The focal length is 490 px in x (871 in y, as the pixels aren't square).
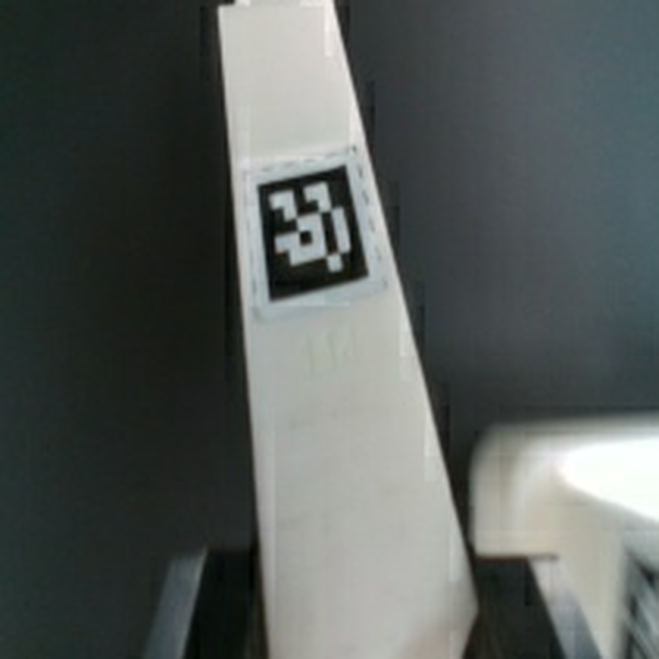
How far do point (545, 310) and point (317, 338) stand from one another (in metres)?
0.15

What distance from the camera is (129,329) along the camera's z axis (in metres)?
0.18

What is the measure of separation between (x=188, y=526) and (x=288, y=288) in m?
0.11

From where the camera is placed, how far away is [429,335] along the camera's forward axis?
0.21 metres

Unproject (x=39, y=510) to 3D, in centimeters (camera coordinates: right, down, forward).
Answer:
(-10.5, 3.7, 17.9)

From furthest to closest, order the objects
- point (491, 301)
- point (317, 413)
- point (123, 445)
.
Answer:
point (491, 301), point (123, 445), point (317, 413)

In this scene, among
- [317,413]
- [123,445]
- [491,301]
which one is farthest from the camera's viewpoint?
[491,301]

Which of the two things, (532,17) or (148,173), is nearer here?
(148,173)

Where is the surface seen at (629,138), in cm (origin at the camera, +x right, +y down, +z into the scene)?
(13.4, -4.8, 22.2)

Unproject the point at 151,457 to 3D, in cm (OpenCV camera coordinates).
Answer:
(-6.7, 2.7, 18.6)

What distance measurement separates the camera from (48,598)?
18.0 centimetres

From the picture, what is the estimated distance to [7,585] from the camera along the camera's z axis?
177mm

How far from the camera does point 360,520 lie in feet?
0.27

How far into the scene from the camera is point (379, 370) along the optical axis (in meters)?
0.09

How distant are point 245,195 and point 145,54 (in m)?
0.11

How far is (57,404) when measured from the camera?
0.18m

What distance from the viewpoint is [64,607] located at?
181mm

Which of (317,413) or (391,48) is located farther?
(391,48)

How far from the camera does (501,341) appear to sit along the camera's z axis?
21.1 cm

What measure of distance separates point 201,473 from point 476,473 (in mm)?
113

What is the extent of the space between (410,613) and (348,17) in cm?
15.6

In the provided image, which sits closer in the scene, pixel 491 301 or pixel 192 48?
pixel 192 48

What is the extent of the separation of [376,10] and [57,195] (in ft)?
0.42
